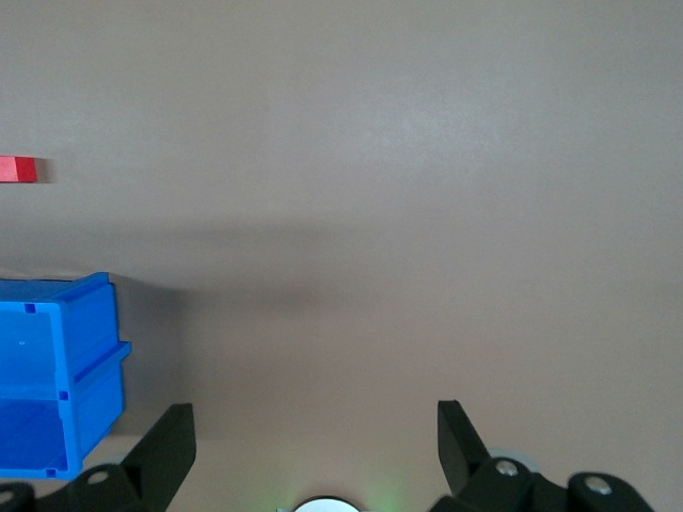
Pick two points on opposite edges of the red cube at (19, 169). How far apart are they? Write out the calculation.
Actual span ≈ 3.8 cm
Opposite edges: (19, 156), (19, 182)
Apparent span = 182 − 156 = 26 px
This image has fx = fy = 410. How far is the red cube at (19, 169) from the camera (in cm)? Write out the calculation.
Distance from the camera = focal length × actual span ÷ apparent span = 410 × 3.8 ÷ 26 = 59.9 cm
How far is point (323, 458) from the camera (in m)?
0.702
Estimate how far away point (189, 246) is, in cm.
63.2
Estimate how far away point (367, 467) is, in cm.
70.2
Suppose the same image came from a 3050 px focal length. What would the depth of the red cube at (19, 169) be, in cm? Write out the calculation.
Distance from the camera = focal length × actual span ÷ apparent span = 3050 × 3.8 ÷ 26 = 445.8 cm
